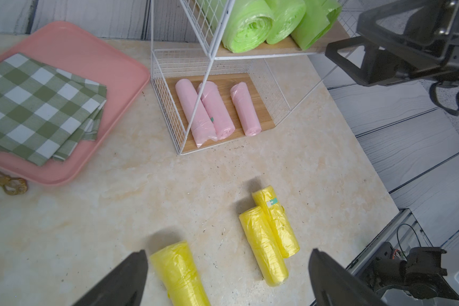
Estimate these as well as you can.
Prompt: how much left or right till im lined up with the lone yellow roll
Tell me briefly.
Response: Looks like 6.5 cm to the left.

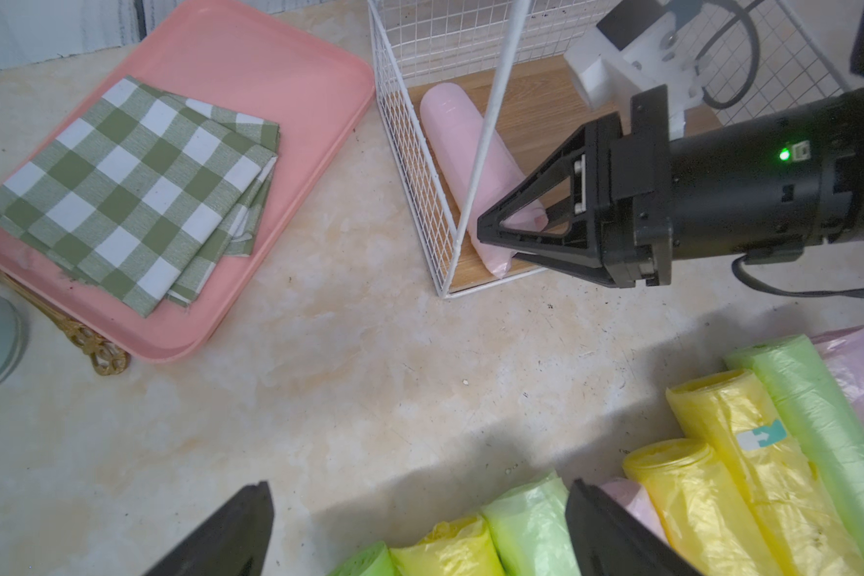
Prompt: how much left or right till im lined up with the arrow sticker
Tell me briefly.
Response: Looks like 20.5 cm to the right.

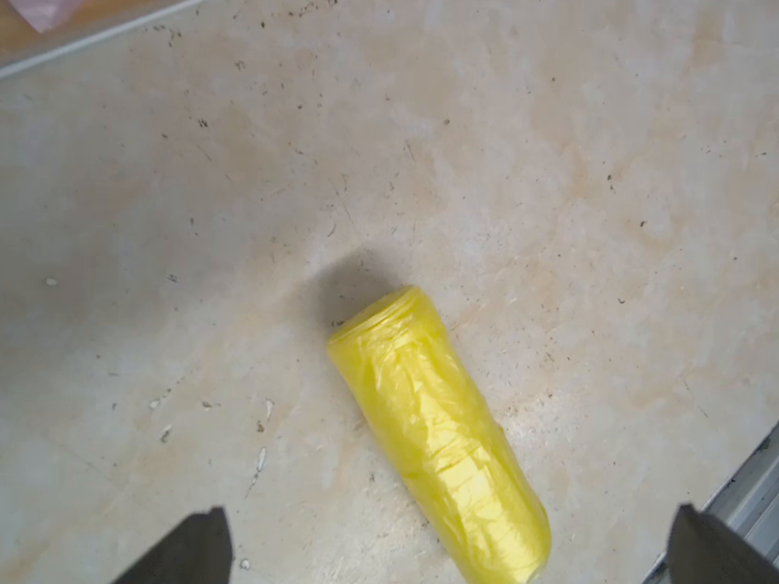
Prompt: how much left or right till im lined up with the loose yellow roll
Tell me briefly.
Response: Looks like 0.1 cm to the left.

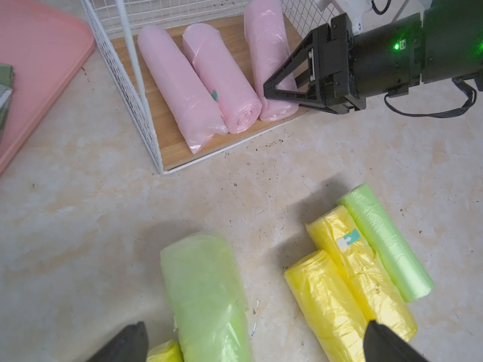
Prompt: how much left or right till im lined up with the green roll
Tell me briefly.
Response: Looks like 3.3 cm to the left.

